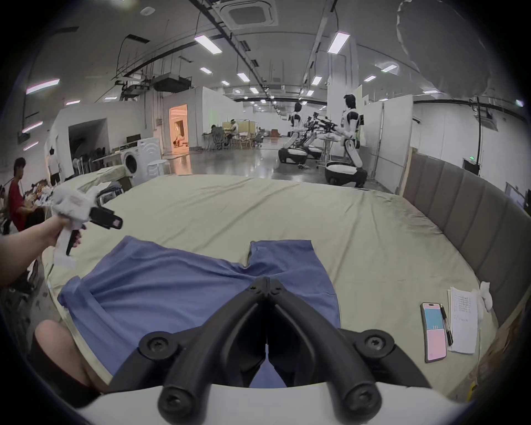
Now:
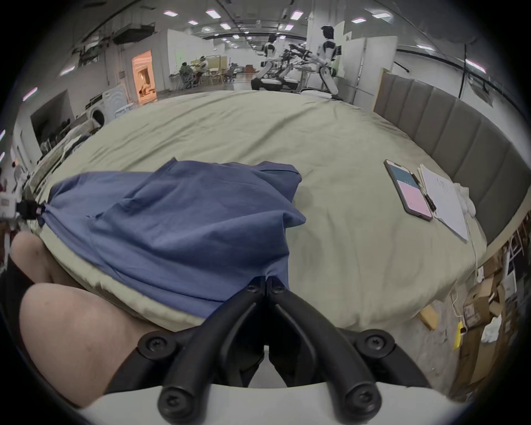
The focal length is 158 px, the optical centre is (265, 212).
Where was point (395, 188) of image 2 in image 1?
[423, 339]
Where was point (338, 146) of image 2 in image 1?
[385, 301]
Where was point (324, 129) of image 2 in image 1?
[372, 272]
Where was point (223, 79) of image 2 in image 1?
[251, 144]
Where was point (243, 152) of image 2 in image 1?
hidden
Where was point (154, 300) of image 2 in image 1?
out of view
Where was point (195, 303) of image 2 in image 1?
out of view
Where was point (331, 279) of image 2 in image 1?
out of view
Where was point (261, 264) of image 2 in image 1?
out of view
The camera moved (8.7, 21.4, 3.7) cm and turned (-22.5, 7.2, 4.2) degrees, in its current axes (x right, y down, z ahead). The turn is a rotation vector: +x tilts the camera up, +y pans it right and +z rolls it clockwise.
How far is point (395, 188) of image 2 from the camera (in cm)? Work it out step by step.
In image 1: (423, 339)
Lens distortion: too large to triangulate
Depth by eye ~ 23.3 cm
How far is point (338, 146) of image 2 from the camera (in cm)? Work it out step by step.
In image 1: (385, 301)
Lens distortion: too large to triangulate
Depth by eye ~ 30.6 cm
